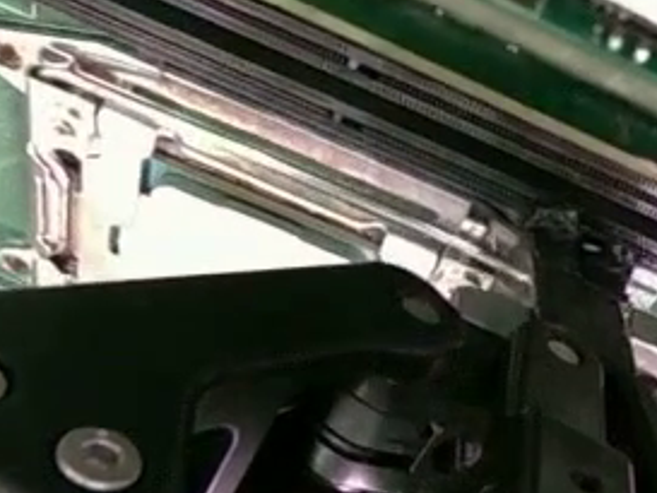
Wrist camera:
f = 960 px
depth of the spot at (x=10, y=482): 7.0cm
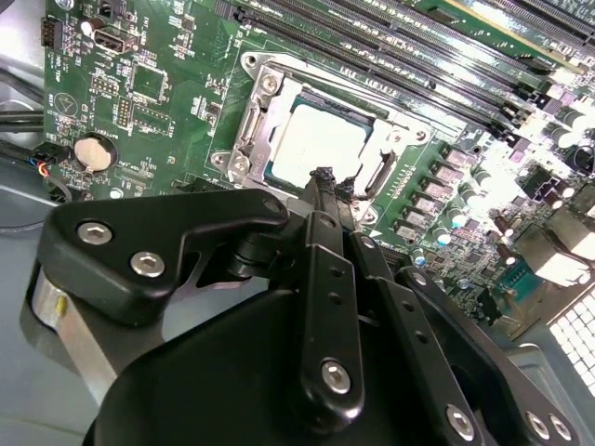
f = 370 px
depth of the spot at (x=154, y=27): 17.1cm
